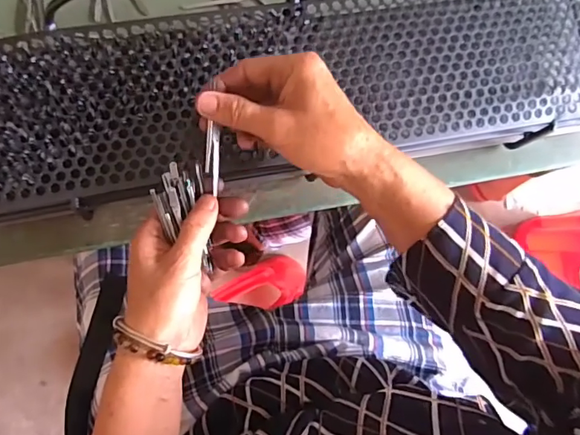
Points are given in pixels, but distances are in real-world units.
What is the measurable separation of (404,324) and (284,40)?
0.308m

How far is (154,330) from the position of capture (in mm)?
305

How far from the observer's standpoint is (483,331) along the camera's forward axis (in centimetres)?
33.9

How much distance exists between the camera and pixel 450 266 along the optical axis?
1.074 feet

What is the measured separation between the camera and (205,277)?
0.368 m

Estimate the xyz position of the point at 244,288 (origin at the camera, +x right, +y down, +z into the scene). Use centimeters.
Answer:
(-9.4, 13.8, 92.7)

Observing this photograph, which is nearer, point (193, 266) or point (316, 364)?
point (193, 266)

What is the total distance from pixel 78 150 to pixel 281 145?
17.1 centimetres

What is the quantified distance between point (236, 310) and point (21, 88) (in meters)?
0.302

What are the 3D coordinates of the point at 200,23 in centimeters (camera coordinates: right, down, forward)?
(-7.8, -16.5, 39.5)

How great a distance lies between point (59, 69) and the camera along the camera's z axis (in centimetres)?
36.3

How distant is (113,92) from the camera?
0.370 metres

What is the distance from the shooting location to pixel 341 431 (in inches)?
13.02

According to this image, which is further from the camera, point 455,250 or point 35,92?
point 35,92

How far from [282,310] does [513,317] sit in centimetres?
23.6

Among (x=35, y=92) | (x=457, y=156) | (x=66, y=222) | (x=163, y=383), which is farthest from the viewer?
(x=457, y=156)

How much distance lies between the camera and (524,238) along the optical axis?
1189mm

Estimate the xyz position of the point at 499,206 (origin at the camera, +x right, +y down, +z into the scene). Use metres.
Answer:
(0.504, -0.029, 1.212)

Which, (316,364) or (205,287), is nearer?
(205,287)

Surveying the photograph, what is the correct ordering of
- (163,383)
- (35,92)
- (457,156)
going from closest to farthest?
1. (163,383)
2. (35,92)
3. (457,156)

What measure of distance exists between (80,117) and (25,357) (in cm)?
83.8

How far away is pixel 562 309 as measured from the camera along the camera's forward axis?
12.78 inches

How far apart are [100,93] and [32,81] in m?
0.053
